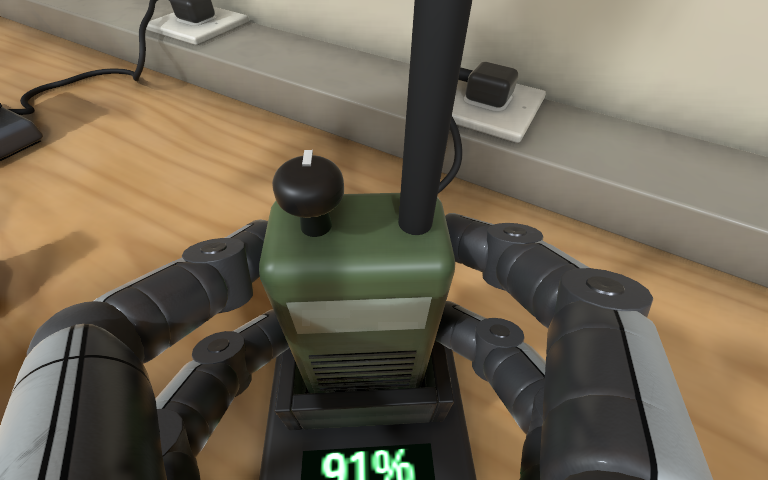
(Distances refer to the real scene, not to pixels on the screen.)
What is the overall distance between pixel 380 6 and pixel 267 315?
34.6 centimetres

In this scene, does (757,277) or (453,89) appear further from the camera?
(757,277)

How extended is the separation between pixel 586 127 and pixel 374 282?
11.44 inches

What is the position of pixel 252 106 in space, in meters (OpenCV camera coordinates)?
(-0.147, -0.150, 0.404)

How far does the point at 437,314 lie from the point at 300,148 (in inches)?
11.12

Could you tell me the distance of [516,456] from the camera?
186mm

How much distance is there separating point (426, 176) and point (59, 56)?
631 millimetres

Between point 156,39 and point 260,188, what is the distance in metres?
0.255

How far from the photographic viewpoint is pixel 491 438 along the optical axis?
19.2cm

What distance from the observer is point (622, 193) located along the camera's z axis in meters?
0.261

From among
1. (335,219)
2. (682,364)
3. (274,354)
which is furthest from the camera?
(682,364)

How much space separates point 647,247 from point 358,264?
0.279 m

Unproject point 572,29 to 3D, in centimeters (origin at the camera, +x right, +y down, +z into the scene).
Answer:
(15.4, -17.1, 29.4)

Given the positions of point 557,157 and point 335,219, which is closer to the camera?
point 335,219

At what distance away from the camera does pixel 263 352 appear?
0.125 metres

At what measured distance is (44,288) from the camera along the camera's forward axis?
247 mm

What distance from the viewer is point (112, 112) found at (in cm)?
39.2

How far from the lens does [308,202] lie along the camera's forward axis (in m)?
0.086

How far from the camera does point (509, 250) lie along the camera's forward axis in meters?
0.101

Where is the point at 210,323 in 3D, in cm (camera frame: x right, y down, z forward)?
(-11.2, 5.4, 23.2)

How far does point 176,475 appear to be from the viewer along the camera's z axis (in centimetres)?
8.0

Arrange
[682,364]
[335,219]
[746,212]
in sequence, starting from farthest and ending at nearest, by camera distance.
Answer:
1. [746,212]
2. [682,364]
3. [335,219]

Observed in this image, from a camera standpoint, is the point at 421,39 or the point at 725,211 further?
the point at 725,211
